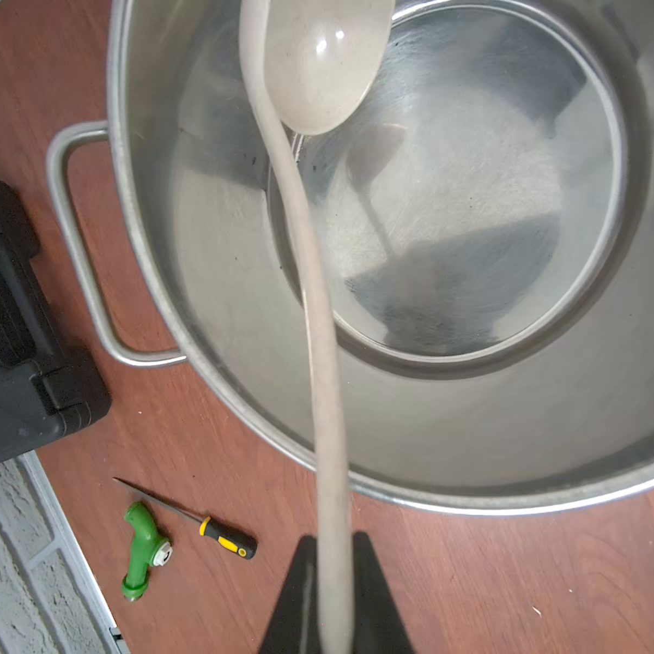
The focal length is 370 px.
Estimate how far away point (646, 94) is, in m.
0.215
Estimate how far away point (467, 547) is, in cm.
32.7
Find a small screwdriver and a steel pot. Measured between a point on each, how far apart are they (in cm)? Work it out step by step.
Small screwdriver: pixel (236, 541), depth ≈ 36.3 cm
Steel pot: pixel (588, 196), depth ≈ 24.8 cm
Gap across the image ≈ 38.8 cm
Depth gap = 36.3 - 24.8 = 11.5 cm
Distance = sqrt(gap across the image^2 + depth gap^2) = sqrt(38.8^2 + 11.5^2) = 40.5 cm
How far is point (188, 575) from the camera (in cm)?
40.1
